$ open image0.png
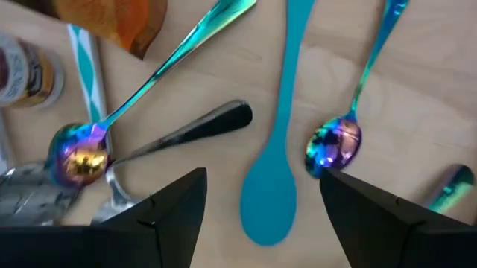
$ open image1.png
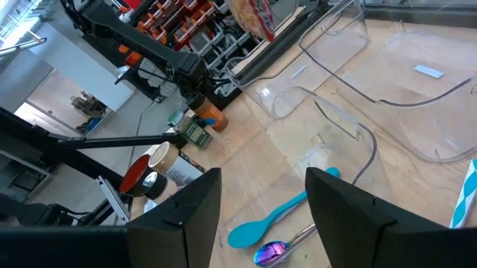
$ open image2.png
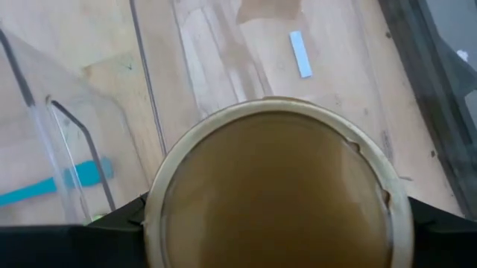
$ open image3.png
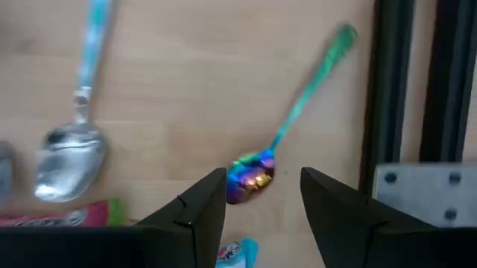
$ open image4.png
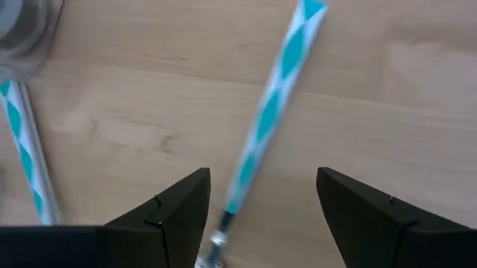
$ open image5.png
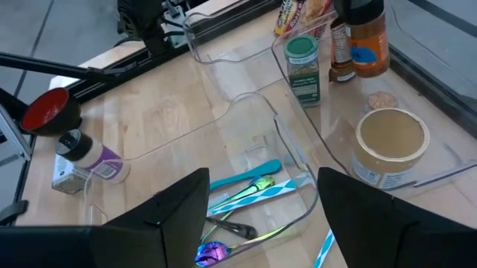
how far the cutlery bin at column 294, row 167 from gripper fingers around 252 mm
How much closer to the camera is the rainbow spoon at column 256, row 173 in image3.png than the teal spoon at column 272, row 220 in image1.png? 129 mm
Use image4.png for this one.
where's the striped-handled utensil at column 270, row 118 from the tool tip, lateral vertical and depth 5 mm to the right; 19 mm up; 26 mm forward
